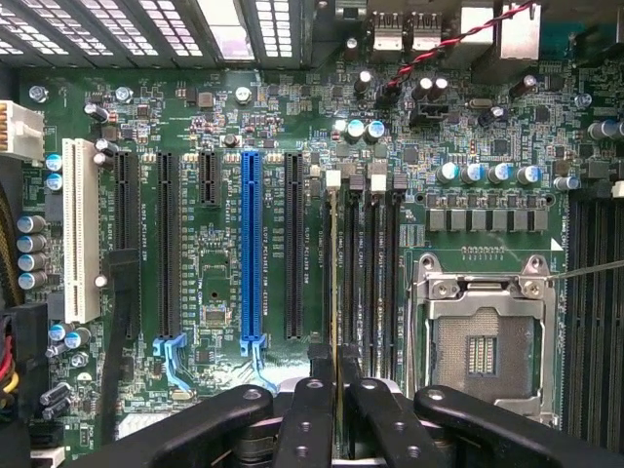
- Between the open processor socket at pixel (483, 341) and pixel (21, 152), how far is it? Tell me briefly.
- Looks like 0.239 meters.
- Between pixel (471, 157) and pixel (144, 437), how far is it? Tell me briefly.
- Looks like 0.181 meters.
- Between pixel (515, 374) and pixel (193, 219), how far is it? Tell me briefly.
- Looks like 0.181 meters.
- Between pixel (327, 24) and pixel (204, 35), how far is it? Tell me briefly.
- Looks like 0.057 meters.
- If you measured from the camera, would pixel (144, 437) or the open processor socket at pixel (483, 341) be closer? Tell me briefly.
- Should be pixel (144, 437).
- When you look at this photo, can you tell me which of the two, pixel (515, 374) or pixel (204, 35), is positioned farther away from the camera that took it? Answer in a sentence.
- Pixel (515, 374) lies farther out.
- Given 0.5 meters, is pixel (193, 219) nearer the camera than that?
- Yes
